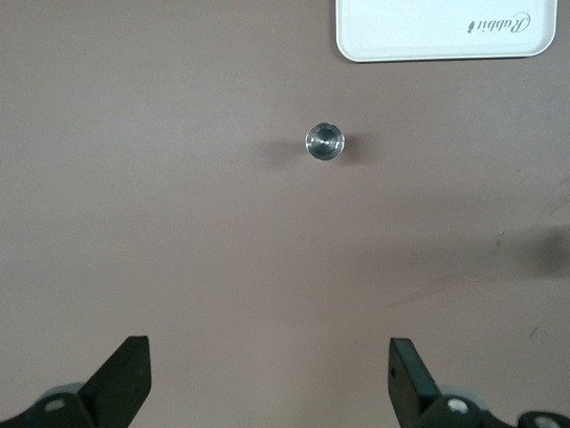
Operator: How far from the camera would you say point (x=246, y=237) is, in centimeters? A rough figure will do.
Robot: 64
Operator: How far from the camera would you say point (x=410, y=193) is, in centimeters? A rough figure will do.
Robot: 62
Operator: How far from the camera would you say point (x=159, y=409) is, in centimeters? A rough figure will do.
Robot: 70
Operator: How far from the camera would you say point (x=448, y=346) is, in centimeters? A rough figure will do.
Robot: 65
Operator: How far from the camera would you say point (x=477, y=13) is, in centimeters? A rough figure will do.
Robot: 57
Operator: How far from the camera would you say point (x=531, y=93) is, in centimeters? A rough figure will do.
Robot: 58
